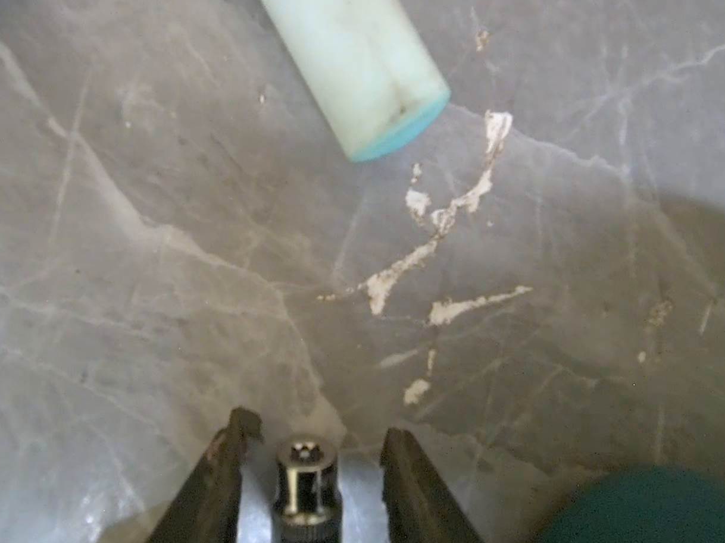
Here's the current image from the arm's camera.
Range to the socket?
3.4 inches
